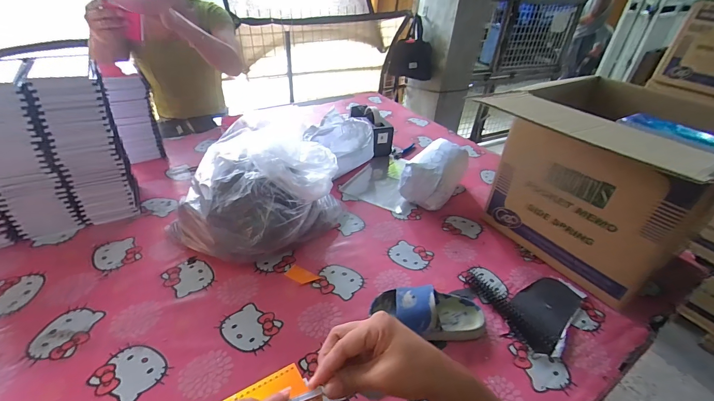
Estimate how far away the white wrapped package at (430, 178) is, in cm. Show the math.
Endpoints: (449, 140), (416, 204)
Actual size ≈ 17.6 cm
Size in pixels = √((449 − 416)² + (204 − 140)²) = 72 px
Focal length ≈ 340 px
Distance from the camera = focal length × actual size / size in pixels = 340 × 17.6 / 72 = 83.1 cm
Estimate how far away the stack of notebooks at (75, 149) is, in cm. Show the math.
Endpoints: (75, 76), (75, 226)
Actual size ≈ 29.6 cm
Size in pixels = 226 − 76 = 150 px
Distance from the camera = focal length × actual size / size in pixels = 340 × 29.6 / 150 = 67.1 cm
